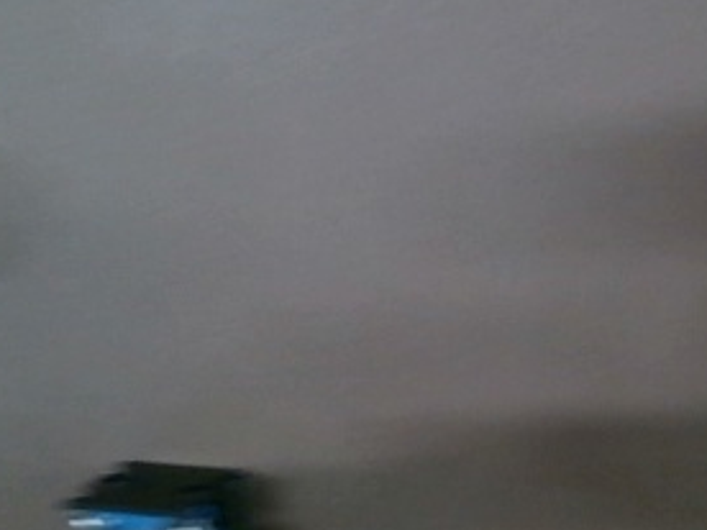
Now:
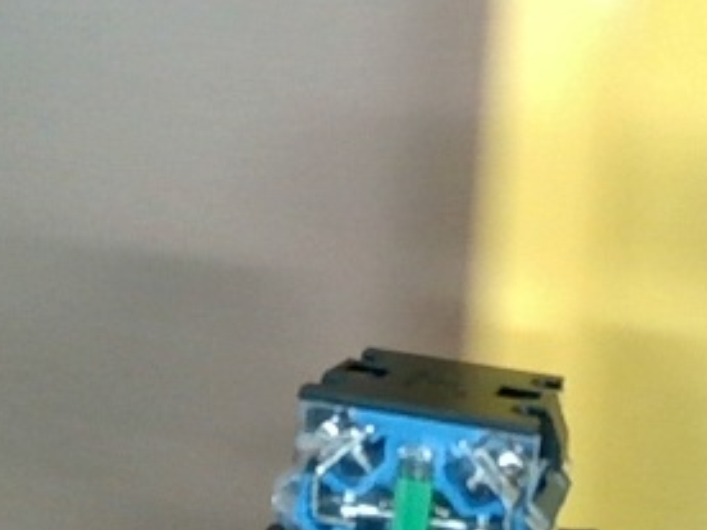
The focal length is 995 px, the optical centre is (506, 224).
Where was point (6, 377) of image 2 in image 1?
[474, 391]
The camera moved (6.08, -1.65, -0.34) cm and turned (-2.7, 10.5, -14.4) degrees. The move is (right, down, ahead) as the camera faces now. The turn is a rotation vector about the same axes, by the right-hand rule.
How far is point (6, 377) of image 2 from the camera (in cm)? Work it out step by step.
In image 1: (474, 391)
Lens distortion: small
Without the rotation = (474, 391) rotated by (2.7, -10.5, 14.4) degrees = (255, 311)
Shift in x = 255 - 6 = 249 px
Pixels from centre = 255 - 506 = -251 px
Depth = (focal length × move right - pixels from centre × move ahead) / shift = (995 × 6.08 - (-251) × (-0.34)) / 249 = (6049.6 - 85.34) / 249 = 5964.26 / 249 = 24.0 cm
